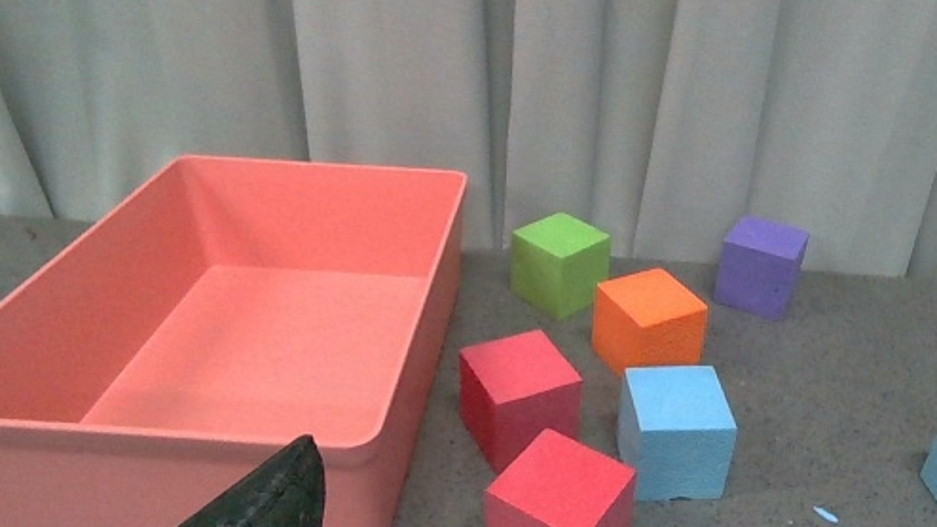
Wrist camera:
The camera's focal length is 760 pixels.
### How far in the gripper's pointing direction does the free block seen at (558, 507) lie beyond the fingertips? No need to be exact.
The free block seen at (558, 507) is 8 in ahead.

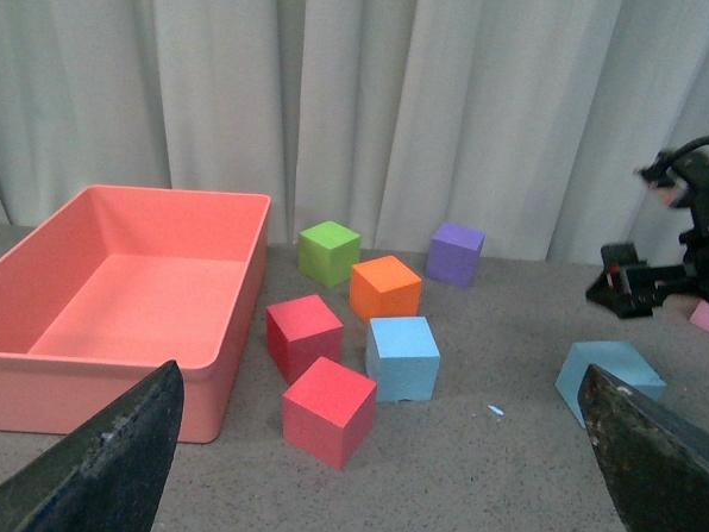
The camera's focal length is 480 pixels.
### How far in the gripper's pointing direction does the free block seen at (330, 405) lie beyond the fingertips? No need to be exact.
The free block seen at (330, 405) is 8 in ahead.

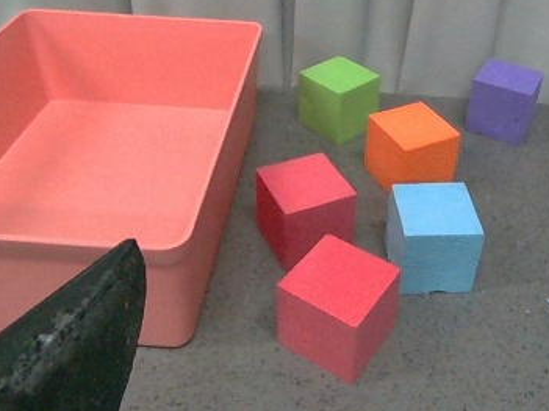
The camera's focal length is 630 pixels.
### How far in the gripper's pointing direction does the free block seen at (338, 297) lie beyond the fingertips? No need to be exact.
The free block seen at (338, 297) is 8 in ahead.

